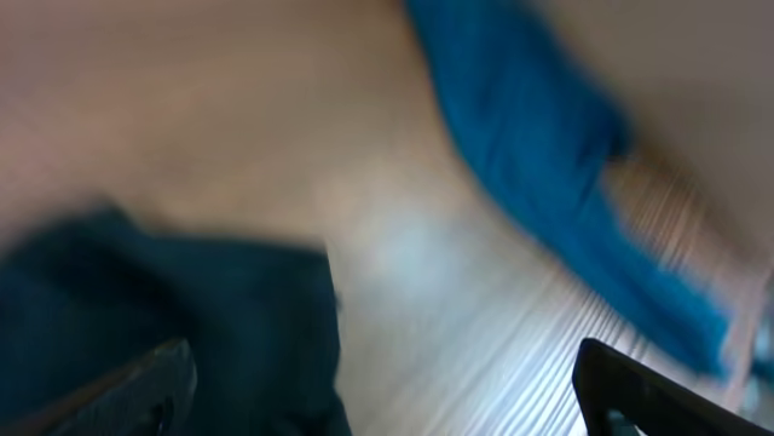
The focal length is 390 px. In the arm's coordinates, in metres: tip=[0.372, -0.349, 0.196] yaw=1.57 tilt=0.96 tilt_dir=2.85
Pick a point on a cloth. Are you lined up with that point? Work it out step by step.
Cloth: at (111, 290)
Spot straight below the gripper: (268, 386)
Offset right in the picture: about -0.106 m
Offset up in the picture: about 0.054 m
Picture right, in the arm's axes = (cos(yaw), sin(yaw)) = (cos(1.57), sin(1.57)) = (0.001, 1.000)
Picture up, in the arm's axes = (-sin(yaw), cos(yaw)) = (-1.000, 0.001)
Move = offset right * picture right + offset up * picture up = -0.106 * (0.001, 1.000) + 0.054 * (-1.000, 0.001) = (-0.054, -0.106) m
Target = tip + move = (0.372, -0.349) + (-0.054, -0.106) = (0.318, -0.455) m
Length of the move = sqrt((-0.054)^2 + (-0.106)^2) = 0.119 m
Lined up (within 0.02 m)? 0.119 >= 0.02, so no
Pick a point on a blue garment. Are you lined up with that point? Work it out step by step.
Blue garment: at (536, 125)
Spot straight below the gripper: (268, 386)
Offset right in the picture: about 0.273 m
Offset up in the picture: about 0.298 m
Picture right, in the arm's axes = (cos(yaw), sin(yaw)) = (cos(1.57), sin(1.57)) = (0.001, 1.000)
Picture up, in the arm's axes = (-sin(yaw), cos(yaw)) = (-1.000, 0.001)
Move = offset right * picture right + offset up * picture up = 0.273 * (0.001, 1.000) + 0.298 * (-1.000, 0.001) = (-0.298, 0.273) m
Target = tip + move = (0.372, -0.349) + (-0.298, 0.273) = (0.074, -0.076) m
Length of the move = sqrt((-0.298)^2 + 0.273^2) = 0.404 m
Lined up (within 0.02 m)? 0.404 >= 0.02, so no
